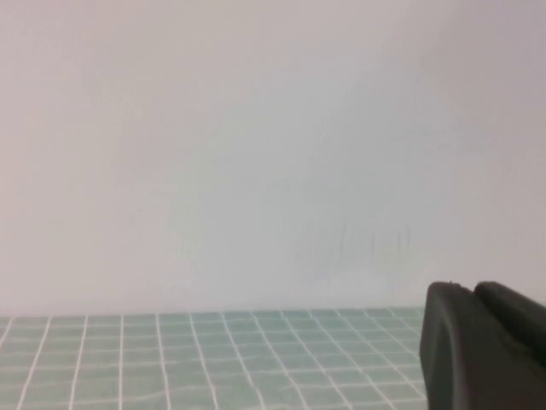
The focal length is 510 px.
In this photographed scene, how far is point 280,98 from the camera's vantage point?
738 millimetres

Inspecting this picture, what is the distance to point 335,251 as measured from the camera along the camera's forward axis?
32.64 inches

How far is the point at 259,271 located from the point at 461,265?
0.362 meters

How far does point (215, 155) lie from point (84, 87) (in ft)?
0.631

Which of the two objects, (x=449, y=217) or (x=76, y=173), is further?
(x=449, y=217)

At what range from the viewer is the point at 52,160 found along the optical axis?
691 mm

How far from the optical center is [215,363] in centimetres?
62.6

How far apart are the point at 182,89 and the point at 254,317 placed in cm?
34.9

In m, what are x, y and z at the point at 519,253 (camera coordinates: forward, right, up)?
(0.928, 0.445, -0.073)

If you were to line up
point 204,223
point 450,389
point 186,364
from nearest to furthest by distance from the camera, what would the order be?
point 450,389
point 186,364
point 204,223

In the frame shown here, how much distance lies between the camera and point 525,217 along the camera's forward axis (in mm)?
908

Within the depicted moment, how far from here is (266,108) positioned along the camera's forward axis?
737 mm

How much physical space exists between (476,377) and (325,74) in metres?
0.712

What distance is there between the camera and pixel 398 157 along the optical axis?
2.660ft

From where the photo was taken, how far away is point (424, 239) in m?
0.868

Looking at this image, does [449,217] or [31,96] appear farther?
[449,217]

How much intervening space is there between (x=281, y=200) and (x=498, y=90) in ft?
1.279

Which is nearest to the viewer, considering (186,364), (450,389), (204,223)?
(450,389)

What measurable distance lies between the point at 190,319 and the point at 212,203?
173mm

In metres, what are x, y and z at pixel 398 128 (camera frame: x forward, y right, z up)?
(0.797, 0.199, 0.129)

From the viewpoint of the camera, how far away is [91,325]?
2.365 feet

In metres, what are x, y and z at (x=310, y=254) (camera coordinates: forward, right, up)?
(0.818, 0.064, -0.067)

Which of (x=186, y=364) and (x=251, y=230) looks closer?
(x=186, y=364)
